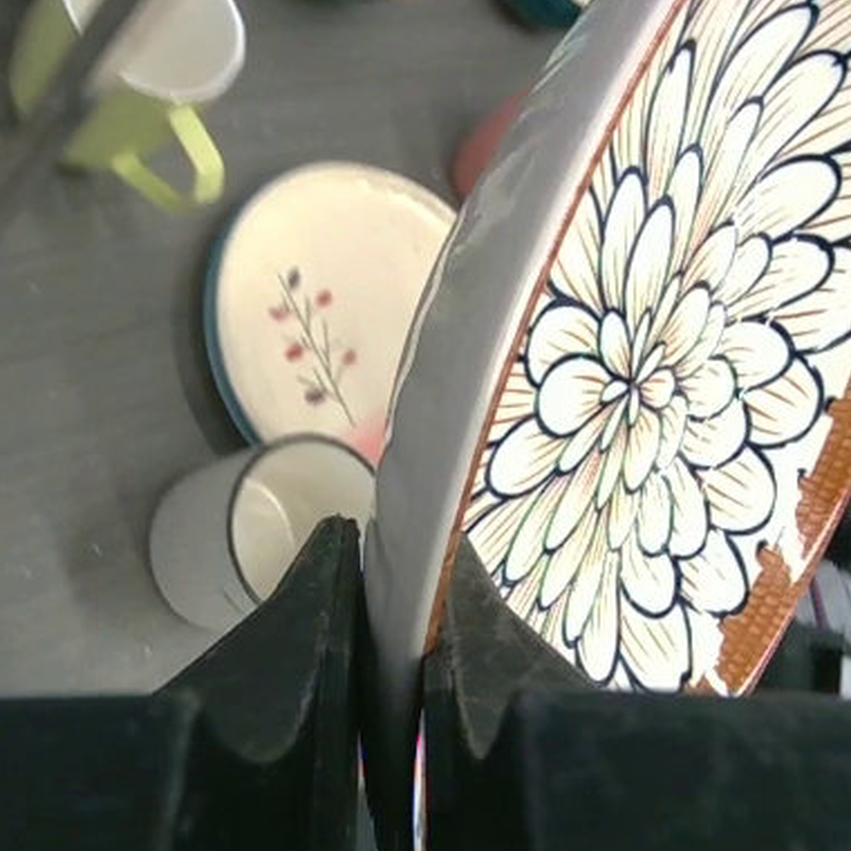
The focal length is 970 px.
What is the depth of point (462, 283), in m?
0.101
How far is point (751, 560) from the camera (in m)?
0.240
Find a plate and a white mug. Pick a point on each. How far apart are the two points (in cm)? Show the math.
Plate: at (334, 238), depth ≈ 55.7 cm
White mug: at (240, 513), depth ≈ 41.2 cm
Gap across the image ≈ 14.8 cm
Depth gap = 55.7 - 41.2 = 14.5 cm
Total distance = sqrt(gap across the image^2 + depth gap^2) = sqrt(14.8^2 + 14.5^2) = 20.7 cm
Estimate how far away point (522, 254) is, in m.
0.094
